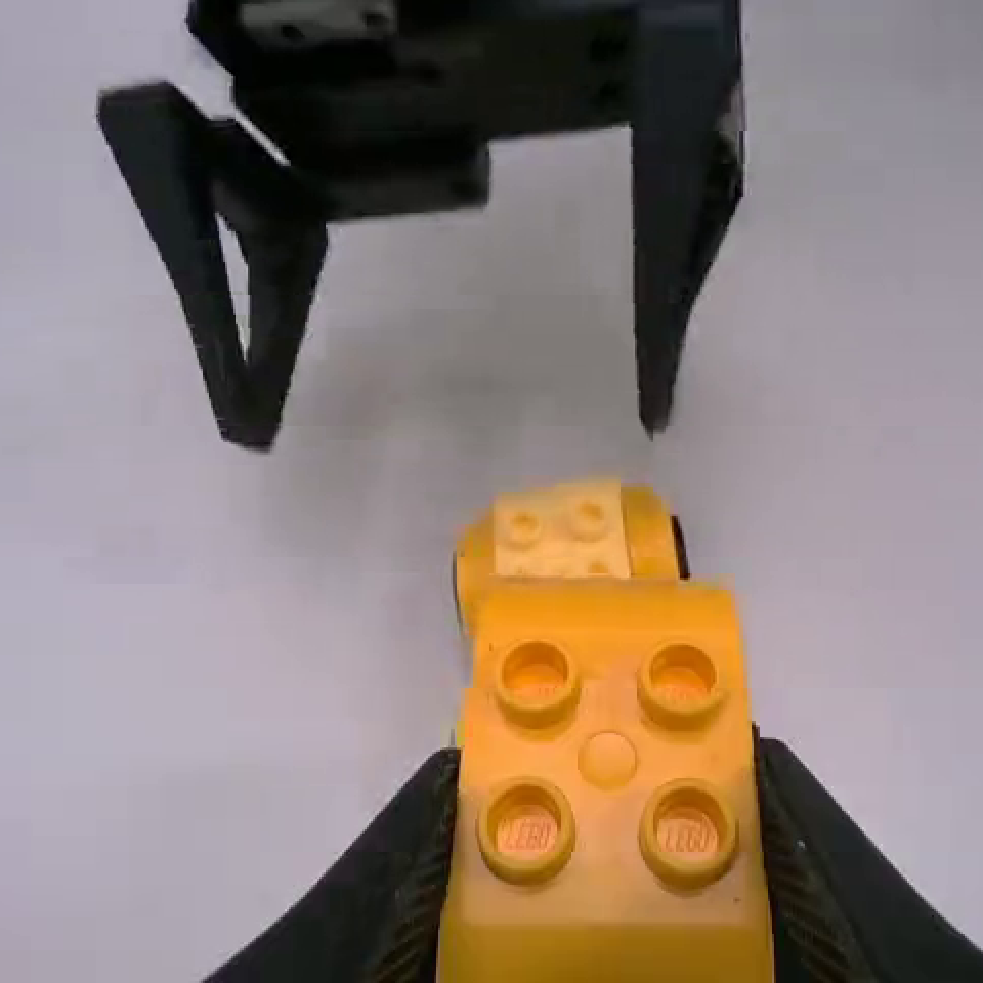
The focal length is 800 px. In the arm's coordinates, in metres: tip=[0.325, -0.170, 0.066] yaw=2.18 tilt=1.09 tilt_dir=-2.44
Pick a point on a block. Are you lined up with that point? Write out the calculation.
Block: at (605, 771)
Where the gripper would land, going straight down: (609, 789)
Gap right in the picture ≈ 0.002 m
Gap up in the picture ≈ -0.003 m
Picture right, in the arm's axes = (cos(yaw), sin(yaw)) = (cos(2.18), sin(2.18)) = (-0.572, 0.820)
Picture up, in the arm's axes = (-sin(yaw), cos(yaw)) = (-0.820, -0.572)
Move = gap right × picture right + gap up × picture up = 0.002 × (-0.572, 0.820) + (-0.003) × (-0.820, -0.572) = (0.001, 0.003) m
Goal = tip + move = (0.325, -0.170) + (0.001, 0.003) = (0.326, -0.167) m
Length of the move = √(0.001² + 0.003²) = 0.003 m
Lined up (within 0.02 m)? 0.003 < 0.02, so yes
